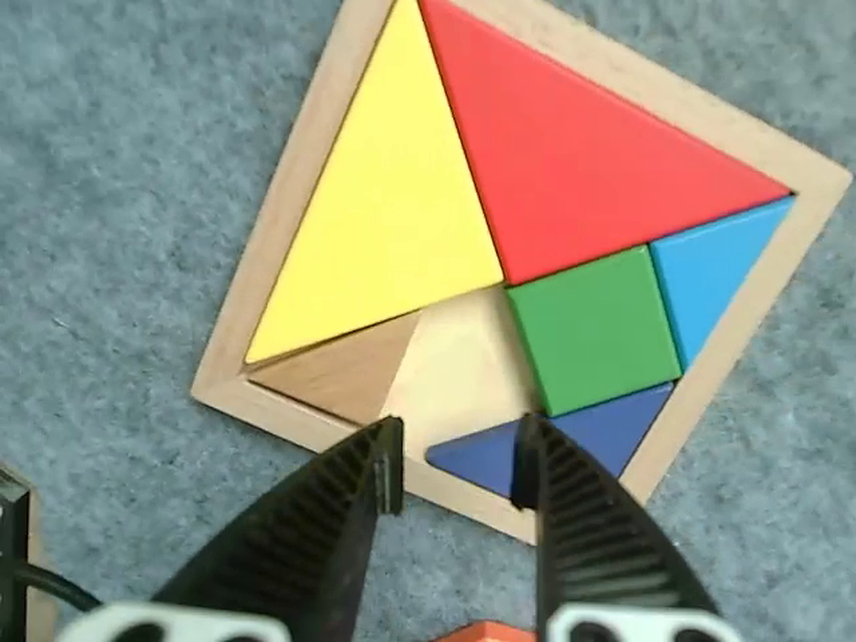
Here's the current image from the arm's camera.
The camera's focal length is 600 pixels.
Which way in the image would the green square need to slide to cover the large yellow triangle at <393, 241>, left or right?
left
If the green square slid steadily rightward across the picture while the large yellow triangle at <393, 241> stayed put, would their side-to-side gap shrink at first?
no
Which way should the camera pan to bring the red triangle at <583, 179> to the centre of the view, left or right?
right
